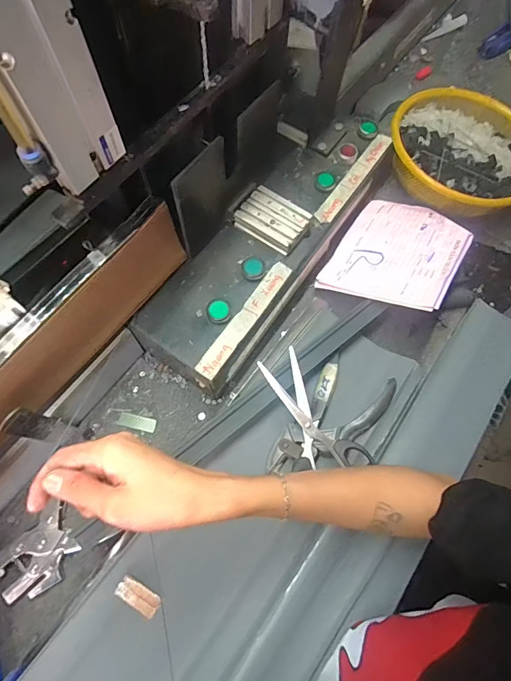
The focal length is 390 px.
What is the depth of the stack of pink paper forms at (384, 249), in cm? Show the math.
Opposite edges: (315, 286), (473, 236)
Physical size ≈ 23.4 cm
Apparent size = sqrt((473 - 315)^2 + (286 - 236)^2) = 166 px
Depth = focal length * physical size / apparent size = 390 * 23.4 / 166 = 55.0 cm
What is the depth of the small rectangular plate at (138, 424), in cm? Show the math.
Opposite edges: (118, 419), (155, 427)
Physical size ≈ 4.7 cm
Apparent size = sqrt((155 - 118)^2 + (427 - 419)^2) = 38 px
Depth = focal length * physical size / apparent size = 390 * 4.7 / 38 = 48.2 cm
